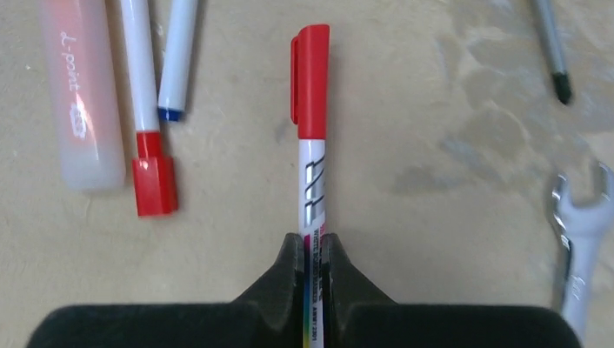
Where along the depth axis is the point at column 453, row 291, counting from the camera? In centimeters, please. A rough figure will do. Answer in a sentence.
The distance from the camera to the point at column 453, row 291 is 17 cm.

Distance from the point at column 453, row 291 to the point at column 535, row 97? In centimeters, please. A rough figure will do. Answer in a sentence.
The point at column 535, row 97 and the point at column 453, row 291 sit about 9 cm from each other.

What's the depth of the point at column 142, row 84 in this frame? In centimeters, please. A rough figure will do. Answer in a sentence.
The camera sees the point at column 142, row 84 at a depth of 15 cm.

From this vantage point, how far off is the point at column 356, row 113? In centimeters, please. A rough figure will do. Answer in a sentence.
The estimated depth of the point at column 356, row 113 from the camera is 16 cm.

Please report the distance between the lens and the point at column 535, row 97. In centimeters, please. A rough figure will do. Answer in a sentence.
The z-distance from the camera to the point at column 535, row 97 is 16 cm.

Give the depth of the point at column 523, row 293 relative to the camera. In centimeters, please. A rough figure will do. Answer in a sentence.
The point at column 523, row 293 appears at a camera distance of 17 cm.

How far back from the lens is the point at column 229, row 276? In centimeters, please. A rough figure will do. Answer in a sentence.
From where the picture was taken, the point at column 229, row 276 is about 16 cm away.

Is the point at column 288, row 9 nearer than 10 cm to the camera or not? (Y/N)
N.

